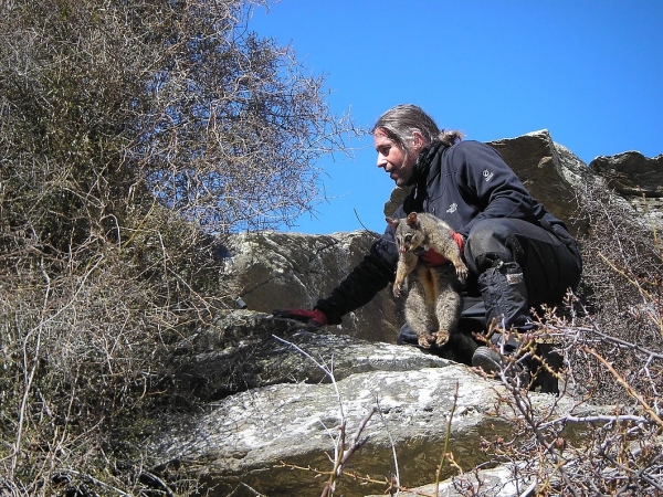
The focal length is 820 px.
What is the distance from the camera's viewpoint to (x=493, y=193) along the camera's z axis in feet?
17.8

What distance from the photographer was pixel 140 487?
160 inches

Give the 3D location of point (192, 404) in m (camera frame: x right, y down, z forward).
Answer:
(-0.80, 0.90, 4.75)

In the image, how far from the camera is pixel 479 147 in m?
5.69

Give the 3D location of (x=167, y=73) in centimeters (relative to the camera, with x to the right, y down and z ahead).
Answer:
(-111, -118, 556)

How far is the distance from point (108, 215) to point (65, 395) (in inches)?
42.0

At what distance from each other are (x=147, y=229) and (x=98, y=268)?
0.41 metres

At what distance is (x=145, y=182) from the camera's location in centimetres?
518

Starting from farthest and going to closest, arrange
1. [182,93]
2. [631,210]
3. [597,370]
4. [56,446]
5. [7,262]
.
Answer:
[631,210], [182,93], [7,262], [56,446], [597,370]

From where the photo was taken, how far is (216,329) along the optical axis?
541 cm

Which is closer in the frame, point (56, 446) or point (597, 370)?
point (597, 370)

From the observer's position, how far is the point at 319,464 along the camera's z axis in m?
4.20

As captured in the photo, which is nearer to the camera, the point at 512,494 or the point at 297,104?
the point at 512,494

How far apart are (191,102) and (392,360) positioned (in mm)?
2228

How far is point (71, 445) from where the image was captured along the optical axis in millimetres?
4129

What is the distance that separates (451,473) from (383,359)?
1.12 meters

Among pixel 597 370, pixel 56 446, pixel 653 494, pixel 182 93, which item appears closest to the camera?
pixel 653 494

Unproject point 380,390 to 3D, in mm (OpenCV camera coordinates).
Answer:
(277, 801, 4637)

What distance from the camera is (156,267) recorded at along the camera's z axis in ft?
15.7

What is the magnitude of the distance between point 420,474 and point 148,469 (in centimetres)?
140

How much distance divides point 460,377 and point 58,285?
2.29m

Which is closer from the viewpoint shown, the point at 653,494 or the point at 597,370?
the point at 653,494

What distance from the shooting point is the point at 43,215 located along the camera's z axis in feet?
15.8
